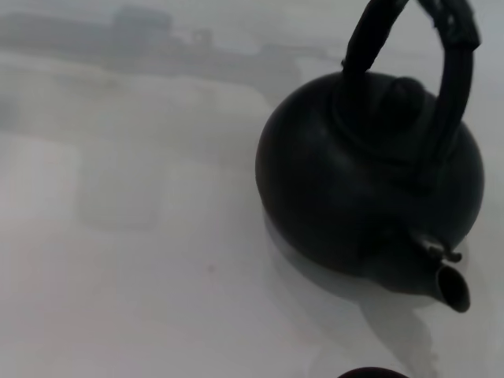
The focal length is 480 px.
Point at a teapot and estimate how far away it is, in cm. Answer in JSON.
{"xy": [370, 169], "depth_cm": 23.9}
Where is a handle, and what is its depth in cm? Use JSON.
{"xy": [453, 70], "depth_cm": 20.6}
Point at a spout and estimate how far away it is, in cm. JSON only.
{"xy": [451, 285], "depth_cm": 19.5}
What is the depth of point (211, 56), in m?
0.41
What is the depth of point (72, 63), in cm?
37.3
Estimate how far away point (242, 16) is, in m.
0.46
